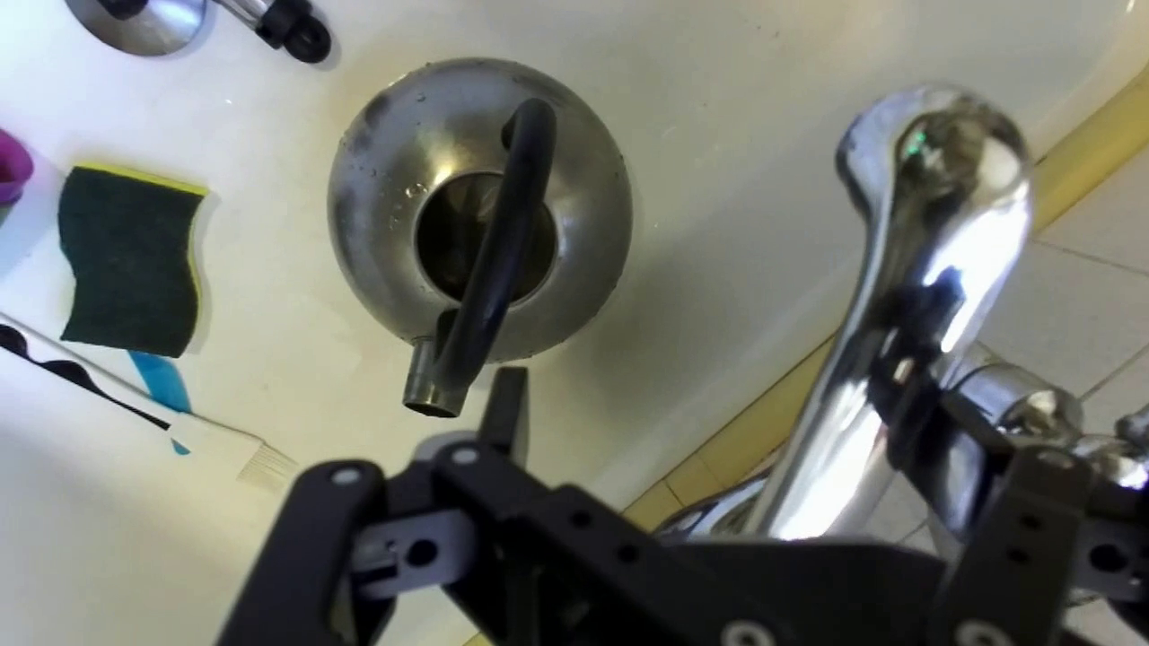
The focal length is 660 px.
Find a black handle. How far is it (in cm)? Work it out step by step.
Location: (469, 324)
Edge pixels: (450, 388), (545, 101)
Apparent span = √((545 − 450)² + (388 − 101)²) = 302 px
Real span ≈ 13.0 cm
Distance = focal length × real span / apparent span = 660 × 13.0 / 302 = 28.4 cm
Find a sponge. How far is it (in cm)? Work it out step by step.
Location: (126, 209)
Edge pixels: (122, 347), (134, 171)
Apparent span = √((134 − 122)² + (347 − 171)²) = 176 px
Real span ≈ 11.5 cm
Distance = focal length × real span / apparent span = 660 × 11.5 / 176 = 43.1 cm
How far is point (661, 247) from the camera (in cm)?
49.1
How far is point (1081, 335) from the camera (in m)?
0.290
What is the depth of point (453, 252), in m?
0.350
